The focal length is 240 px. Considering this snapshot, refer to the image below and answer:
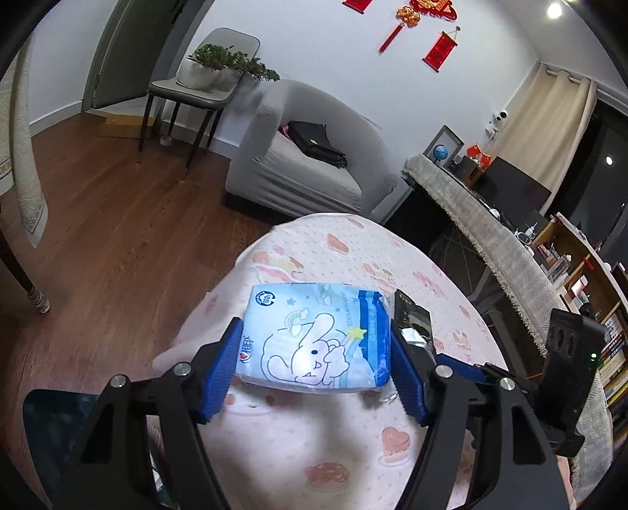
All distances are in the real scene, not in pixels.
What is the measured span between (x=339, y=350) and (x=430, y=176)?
1.547m

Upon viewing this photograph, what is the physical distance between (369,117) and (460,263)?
114.1 cm

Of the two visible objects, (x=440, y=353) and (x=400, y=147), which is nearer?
(x=440, y=353)

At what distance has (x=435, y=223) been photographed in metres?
1.557

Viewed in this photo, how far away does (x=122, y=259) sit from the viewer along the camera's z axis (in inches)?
24.18

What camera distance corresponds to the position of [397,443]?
0.131 meters

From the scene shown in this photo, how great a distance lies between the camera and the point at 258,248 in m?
0.209

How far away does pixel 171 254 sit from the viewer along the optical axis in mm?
747

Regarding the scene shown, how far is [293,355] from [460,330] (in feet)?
1.034

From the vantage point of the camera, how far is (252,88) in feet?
3.804

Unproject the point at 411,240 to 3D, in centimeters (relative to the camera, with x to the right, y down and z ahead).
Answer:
(72.7, -14.3, 164.9)

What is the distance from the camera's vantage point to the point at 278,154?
0.898 metres

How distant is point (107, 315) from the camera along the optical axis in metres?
0.480

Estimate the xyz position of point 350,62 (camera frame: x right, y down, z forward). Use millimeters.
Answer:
(235, -1197, 1083)

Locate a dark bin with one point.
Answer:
(59, 427)

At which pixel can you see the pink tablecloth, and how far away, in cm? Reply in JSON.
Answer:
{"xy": [353, 250], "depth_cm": 28.8}

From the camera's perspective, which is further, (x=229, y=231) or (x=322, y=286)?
(x=229, y=231)

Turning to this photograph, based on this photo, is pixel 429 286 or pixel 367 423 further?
pixel 429 286

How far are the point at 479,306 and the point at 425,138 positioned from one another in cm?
118.0
